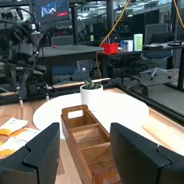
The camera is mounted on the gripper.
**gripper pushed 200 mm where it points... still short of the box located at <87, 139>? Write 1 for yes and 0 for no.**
1

